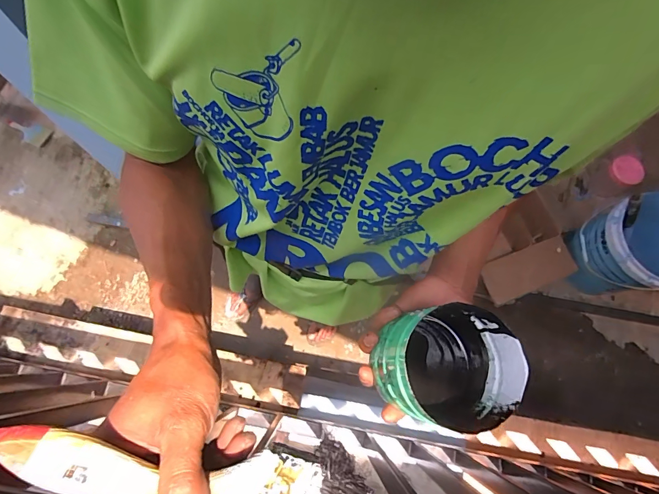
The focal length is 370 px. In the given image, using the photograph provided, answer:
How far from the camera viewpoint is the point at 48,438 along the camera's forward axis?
184 millimetres

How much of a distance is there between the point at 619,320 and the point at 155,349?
1.763m

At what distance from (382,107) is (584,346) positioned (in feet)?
5.306

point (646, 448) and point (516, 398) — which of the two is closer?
point (516, 398)

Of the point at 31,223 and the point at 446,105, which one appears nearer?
the point at 446,105

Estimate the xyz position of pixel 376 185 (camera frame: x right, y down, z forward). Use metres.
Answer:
(0.038, -0.049, 0.299)

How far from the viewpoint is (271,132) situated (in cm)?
25.7

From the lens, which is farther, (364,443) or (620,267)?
(620,267)

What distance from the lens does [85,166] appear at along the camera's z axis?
1.581 meters

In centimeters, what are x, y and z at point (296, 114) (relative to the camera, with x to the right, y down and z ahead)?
(-2.1, -8.5, 23.8)

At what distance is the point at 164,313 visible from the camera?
0.904 feet

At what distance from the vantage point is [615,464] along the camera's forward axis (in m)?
0.894

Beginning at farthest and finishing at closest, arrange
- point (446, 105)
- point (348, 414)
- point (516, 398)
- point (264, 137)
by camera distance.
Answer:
point (348, 414) > point (516, 398) > point (264, 137) > point (446, 105)

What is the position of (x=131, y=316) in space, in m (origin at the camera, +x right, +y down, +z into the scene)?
(-0.754, 0.263, 1.418)

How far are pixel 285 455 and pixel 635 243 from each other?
1.384 m

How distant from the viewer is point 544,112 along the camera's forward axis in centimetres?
23.1

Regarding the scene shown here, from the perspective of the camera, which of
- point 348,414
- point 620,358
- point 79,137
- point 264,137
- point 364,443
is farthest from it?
point 620,358

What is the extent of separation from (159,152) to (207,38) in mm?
164

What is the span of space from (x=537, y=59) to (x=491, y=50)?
0.092ft

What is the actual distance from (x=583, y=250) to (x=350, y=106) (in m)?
1.445

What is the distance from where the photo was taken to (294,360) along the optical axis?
1395 mm

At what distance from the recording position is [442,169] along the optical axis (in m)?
0.264

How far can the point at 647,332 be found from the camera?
1446 millimetres
